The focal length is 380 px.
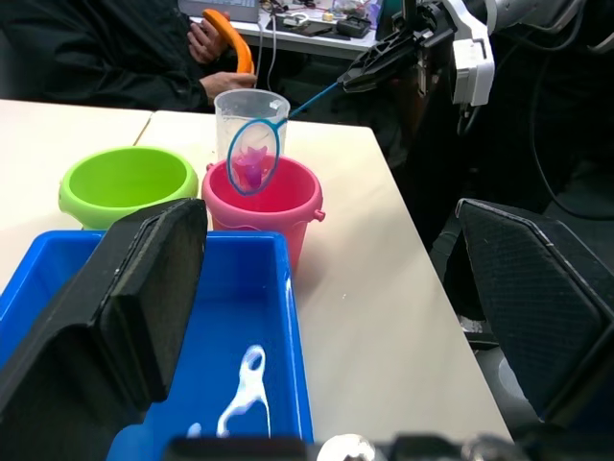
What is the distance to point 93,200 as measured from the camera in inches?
13.83

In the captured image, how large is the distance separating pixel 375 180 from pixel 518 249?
50.0 centimetres

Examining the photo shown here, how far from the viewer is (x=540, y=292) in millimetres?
67

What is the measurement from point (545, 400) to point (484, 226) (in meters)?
0.04

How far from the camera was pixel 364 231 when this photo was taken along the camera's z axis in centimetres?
45.8

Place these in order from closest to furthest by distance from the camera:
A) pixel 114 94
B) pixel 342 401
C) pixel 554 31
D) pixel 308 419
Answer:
pixel 308 419 < pixel 342 401 < pixel 554 31 < pixel 114 94

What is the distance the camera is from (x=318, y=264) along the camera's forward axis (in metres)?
0.40

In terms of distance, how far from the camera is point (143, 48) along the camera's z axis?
2.845ft

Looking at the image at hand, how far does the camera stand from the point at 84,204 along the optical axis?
306mm

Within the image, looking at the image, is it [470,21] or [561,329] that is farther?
[470,21]

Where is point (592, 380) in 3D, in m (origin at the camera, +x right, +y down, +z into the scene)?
(0.046, 0.024, 0.059)

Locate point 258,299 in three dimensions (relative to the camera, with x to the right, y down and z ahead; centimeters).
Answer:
(-4.2, 6.4, 34.2)

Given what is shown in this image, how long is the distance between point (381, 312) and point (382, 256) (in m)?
0.08

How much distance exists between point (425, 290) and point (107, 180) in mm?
335

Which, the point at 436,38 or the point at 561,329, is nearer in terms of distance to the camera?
the point at 561,329

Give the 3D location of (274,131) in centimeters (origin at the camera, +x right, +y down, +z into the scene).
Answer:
(-2.8, -9.0, 35.1)

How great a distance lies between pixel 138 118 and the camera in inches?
25.91

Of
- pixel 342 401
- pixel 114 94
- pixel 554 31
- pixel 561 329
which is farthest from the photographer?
pixel 114 94

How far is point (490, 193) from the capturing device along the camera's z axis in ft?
2.57

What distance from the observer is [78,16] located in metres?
0.76

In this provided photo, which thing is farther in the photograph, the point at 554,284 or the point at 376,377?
the point at 376,377

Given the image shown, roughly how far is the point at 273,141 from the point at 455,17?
0.19 metres

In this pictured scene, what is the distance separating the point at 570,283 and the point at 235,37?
998 millimetres
